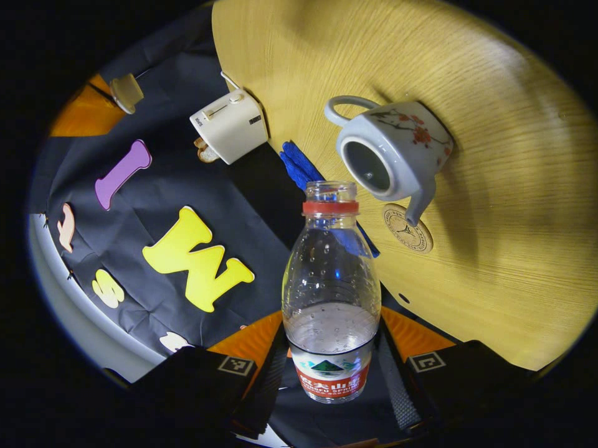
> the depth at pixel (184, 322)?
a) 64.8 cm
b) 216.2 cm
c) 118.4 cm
a) 64.8 cm
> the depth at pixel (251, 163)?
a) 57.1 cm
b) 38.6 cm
a) 57.1 cm
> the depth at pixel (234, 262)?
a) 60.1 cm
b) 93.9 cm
a) 60.1 cm
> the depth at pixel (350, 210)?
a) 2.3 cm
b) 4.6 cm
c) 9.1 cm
c) 9.1 cm
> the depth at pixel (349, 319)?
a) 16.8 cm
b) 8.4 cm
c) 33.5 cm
b) 8.4 cm
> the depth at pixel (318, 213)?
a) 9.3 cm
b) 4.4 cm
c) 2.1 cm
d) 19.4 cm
a) 9.3 cm
